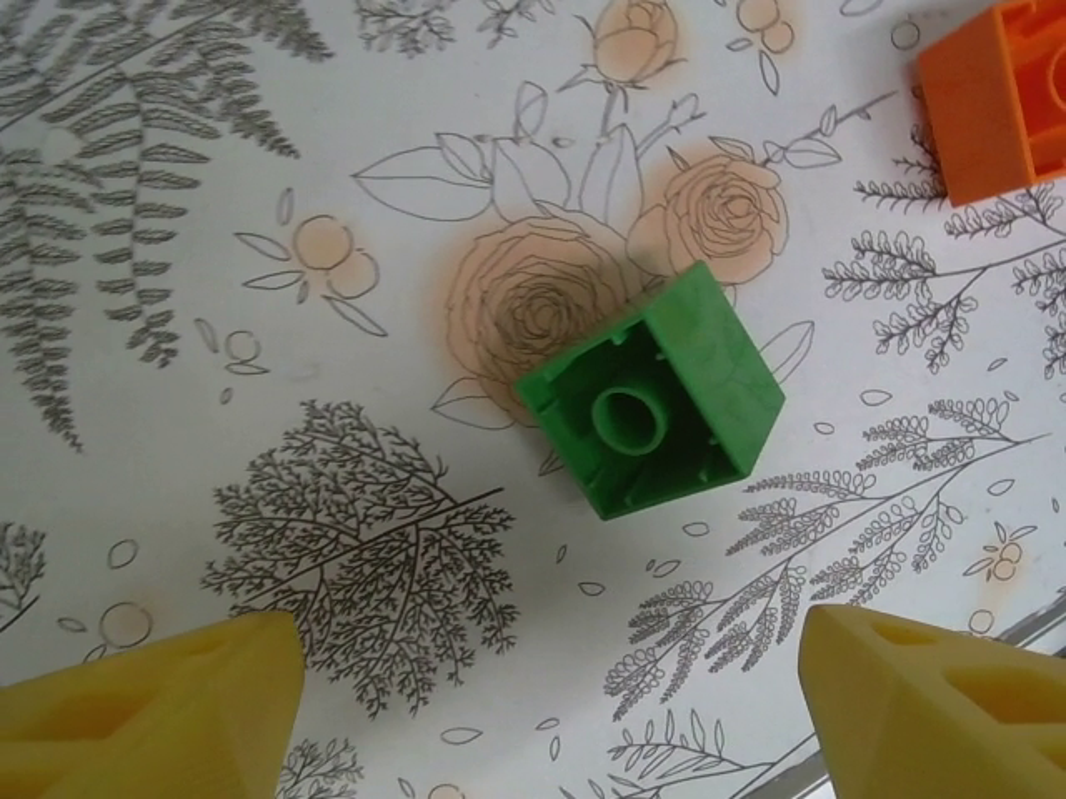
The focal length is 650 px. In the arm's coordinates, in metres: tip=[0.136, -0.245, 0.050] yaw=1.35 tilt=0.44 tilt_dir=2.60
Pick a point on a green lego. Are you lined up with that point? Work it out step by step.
Green lego: pixel (650, 392)
Spot straight below the gripper: (522, 565)
Error right in the picture ≈ 0.020 m
Error up in the picture ≈ 0.035 m
Picture right, in the arm's axes = (cos(yaw), sin(yaw)) = (cos(1.35), sin(1.35)) = (0.219, 0.976)
Picture up, in the arm's axes = (-sin(yaw), cos(yaw)) = (-0.976, 0.219)
Move = error right × picture right + error up × picture up = 0.020 × (0.219, 0.976) + 0.035 × (-0.976, 0.219) = (-0.030, 0.027) m
Goal = tip + move = (0.136, -0.245) + (-0.030, 0.027) = (0.106, -0.218) m
Length of the move = √((-0.030)² + 0.027²) = 0.040 m
Lined up (within 0.02 m)? 0.040 ≥ 0.02, so no
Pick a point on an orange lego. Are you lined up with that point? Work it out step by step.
Orange lego: pixel (1001, 92)
Spot straight below the gripper: (522, 565)
Error right in the picture ≈ 0.085 m
Error up in the picture ≈ 0.087 m
Picture right, in the arm's axes = (cos(yaw), sin(yaw)) = (cos(1.35), sin(1.35)) = (0.219, 0.976)
Picture up, in the arm's axes = (-sin(yaw), cos(yaw)) = (-0.976, 0.219)
Move = error right × picture right + error up × picture up = 0.085 × (0.219, 0.976) + 0.087 × (-0.976, 0.219) = (-0.066, 0.102) m
Goal = tip + move = (0.136, -0.245) + (-0.066, 0.102) = (0.070, -0.143) m
Length of the move = √((-0.066)² + 0.102²) = 0.121 m
Lined up (within 0.02 m)? 0.121 ≥ 0.02, so no
